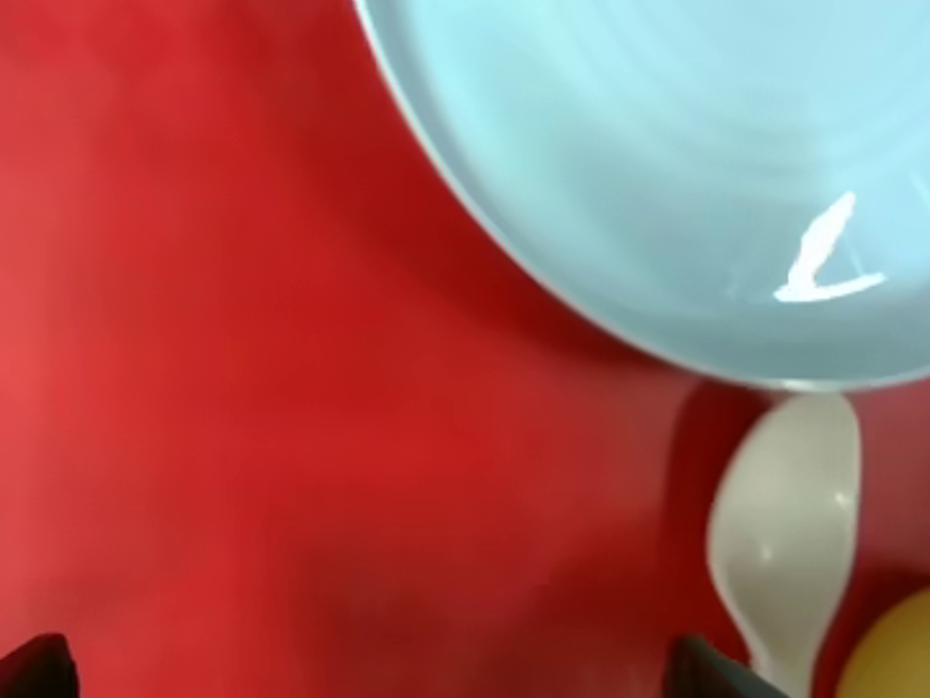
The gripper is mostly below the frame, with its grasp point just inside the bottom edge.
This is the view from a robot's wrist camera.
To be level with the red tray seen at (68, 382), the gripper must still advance six centimetres.
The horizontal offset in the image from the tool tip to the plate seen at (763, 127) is eight centimetres to the right.
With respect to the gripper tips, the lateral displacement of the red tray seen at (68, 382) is five centimetres to the left.
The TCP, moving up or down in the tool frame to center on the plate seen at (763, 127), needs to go five centimetres up.
